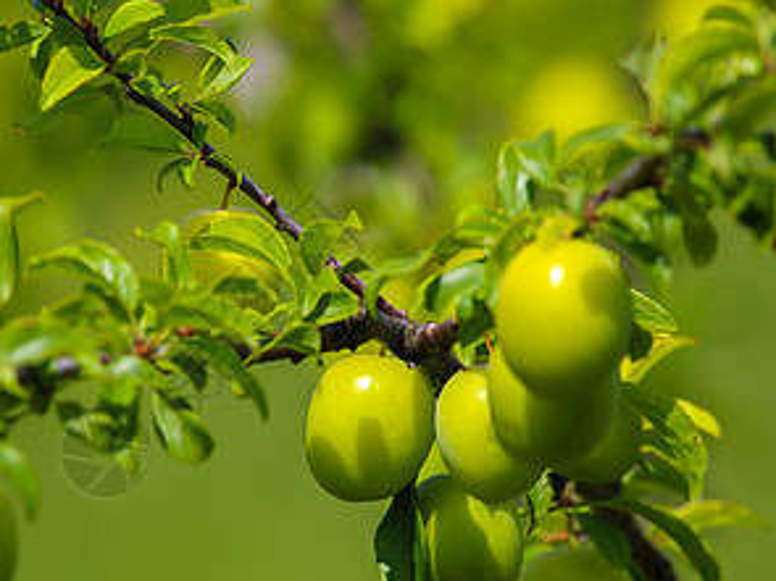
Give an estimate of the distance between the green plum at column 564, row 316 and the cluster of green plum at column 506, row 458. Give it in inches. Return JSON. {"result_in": 2.6}
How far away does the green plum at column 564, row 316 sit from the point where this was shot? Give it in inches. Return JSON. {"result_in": 18.9}
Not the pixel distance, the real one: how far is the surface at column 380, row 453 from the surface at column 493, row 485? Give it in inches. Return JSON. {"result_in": 1.3}
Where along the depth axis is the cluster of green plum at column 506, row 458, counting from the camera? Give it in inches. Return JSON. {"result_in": 21.0}
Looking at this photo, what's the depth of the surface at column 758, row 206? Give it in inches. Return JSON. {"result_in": 19.4}
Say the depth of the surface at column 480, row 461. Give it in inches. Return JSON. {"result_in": 21.0}
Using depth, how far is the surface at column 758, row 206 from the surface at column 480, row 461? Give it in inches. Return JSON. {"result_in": 3.9}
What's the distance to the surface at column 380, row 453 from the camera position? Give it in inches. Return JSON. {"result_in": 21.5}
